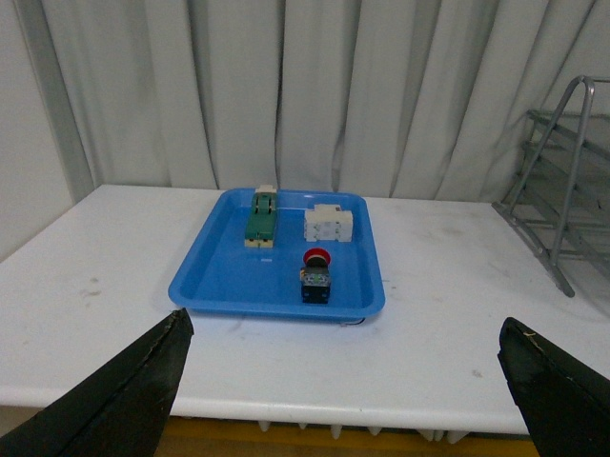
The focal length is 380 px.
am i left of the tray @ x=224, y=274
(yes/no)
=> No
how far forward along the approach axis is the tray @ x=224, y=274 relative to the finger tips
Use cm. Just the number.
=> 35.4
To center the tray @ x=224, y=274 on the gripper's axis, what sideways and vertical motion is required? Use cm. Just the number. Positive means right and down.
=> [-12.0, 24.5]
